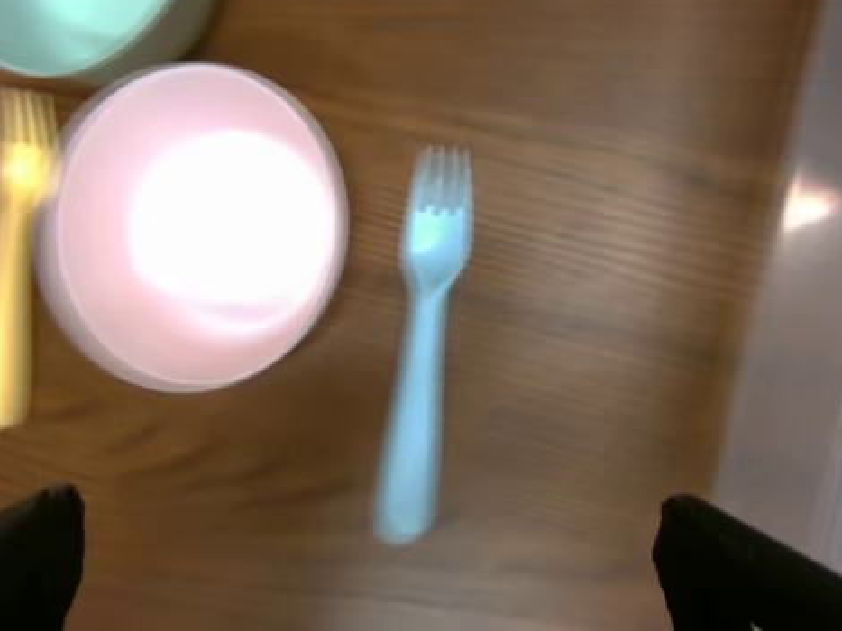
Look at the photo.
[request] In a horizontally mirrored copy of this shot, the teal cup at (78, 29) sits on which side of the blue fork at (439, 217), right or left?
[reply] Right
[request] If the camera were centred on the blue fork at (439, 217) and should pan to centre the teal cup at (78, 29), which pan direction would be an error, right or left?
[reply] Right
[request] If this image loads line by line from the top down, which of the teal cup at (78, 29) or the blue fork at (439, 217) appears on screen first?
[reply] The teal cup
